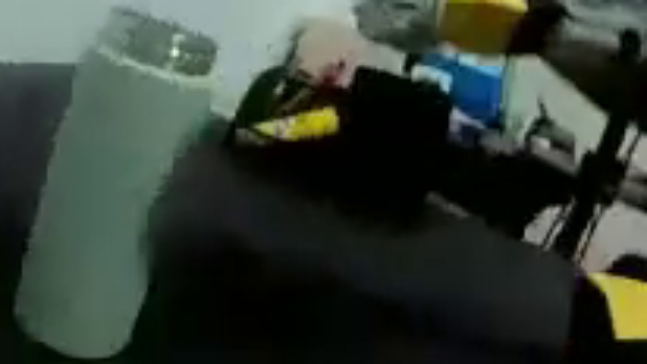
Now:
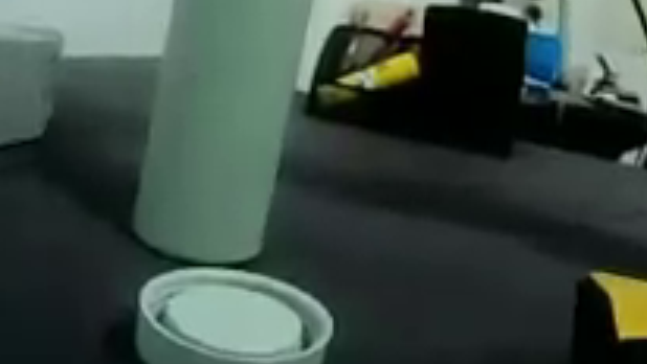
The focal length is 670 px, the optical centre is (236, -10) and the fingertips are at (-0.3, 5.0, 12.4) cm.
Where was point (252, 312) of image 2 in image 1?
out of view
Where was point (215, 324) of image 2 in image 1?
out of view
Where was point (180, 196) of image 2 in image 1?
[55, 294]
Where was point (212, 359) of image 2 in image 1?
out of view
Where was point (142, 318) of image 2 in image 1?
out of view
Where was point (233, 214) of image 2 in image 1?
[102, 318]
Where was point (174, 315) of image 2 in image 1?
out of view
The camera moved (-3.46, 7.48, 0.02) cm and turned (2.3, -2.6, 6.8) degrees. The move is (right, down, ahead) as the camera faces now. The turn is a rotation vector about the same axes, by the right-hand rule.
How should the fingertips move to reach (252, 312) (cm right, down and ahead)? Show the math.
In image 1: out of view, so can't triangulate
Depth ≈ 20.2 cm
Right of the camera ≈ 0.5 cm
Down from the camera ≈ 10.6 cm
From the fingertips = (right, down, depth) - fingertips = (0.5, 10.6, 20.2) - (-0.3, 5.0, 12.4) = (0.8, 5.6, 7.8) cm
Between the fingers? no
